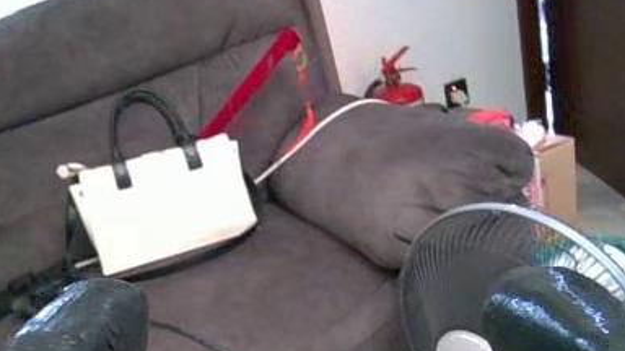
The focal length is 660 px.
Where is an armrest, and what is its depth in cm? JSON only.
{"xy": [388, 168], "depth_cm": 98.2}
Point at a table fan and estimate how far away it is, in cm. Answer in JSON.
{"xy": [474, 242], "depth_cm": 76.9}
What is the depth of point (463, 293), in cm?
77.5
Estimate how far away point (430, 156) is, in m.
0.951
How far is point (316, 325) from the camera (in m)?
0.922
